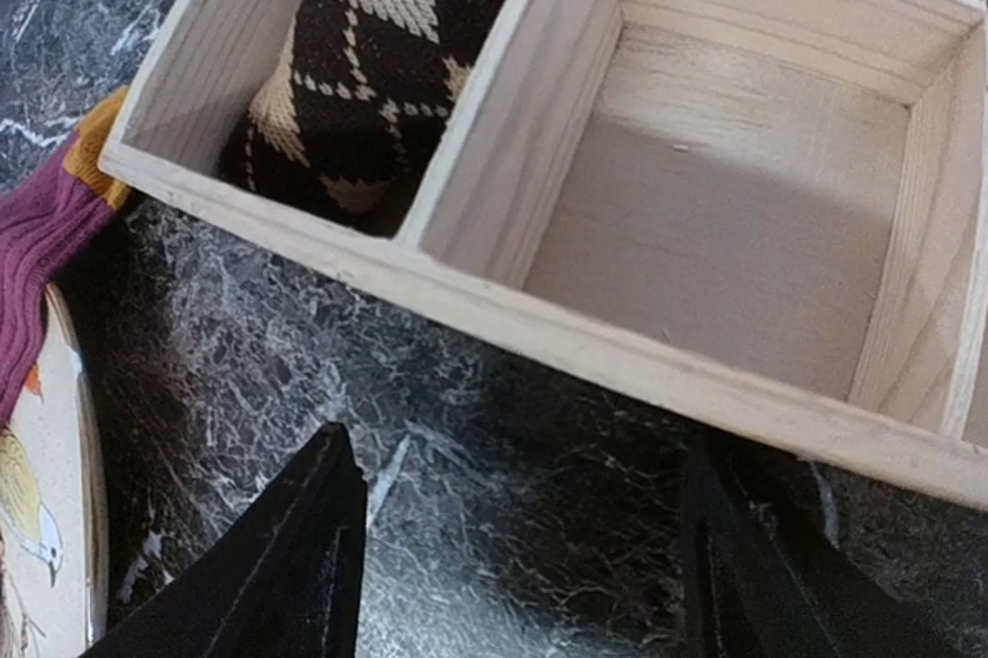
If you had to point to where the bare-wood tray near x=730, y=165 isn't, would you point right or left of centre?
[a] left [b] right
a
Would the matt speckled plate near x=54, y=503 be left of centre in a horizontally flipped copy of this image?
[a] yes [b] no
b
